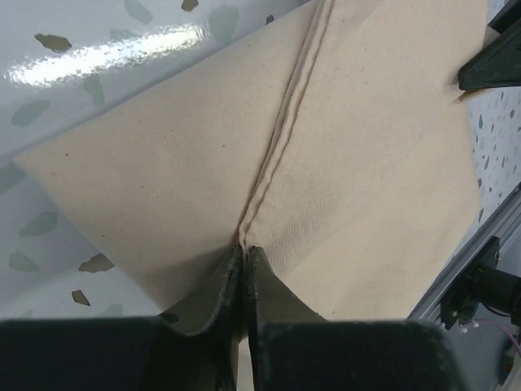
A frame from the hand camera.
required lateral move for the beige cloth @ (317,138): Right.
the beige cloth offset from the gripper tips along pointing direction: 60 millimeters.
